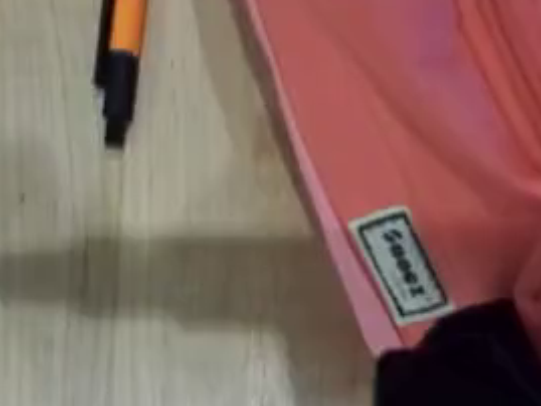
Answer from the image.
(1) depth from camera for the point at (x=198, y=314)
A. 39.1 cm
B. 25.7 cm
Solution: B
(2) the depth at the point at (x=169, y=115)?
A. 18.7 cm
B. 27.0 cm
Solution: B
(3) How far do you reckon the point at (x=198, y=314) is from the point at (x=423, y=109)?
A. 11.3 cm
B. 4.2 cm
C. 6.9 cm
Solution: A
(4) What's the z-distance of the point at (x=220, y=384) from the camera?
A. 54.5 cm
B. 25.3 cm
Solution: B
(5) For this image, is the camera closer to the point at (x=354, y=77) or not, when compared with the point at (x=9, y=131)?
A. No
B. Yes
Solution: B
